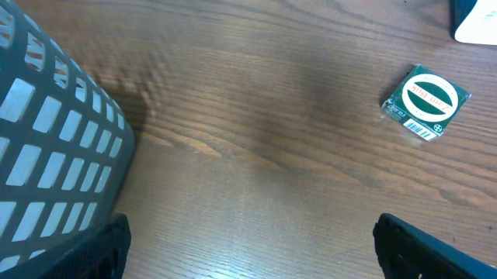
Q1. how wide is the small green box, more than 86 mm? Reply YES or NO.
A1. NO

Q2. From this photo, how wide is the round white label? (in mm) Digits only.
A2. 57

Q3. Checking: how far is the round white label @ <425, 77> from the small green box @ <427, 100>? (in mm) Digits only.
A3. 27

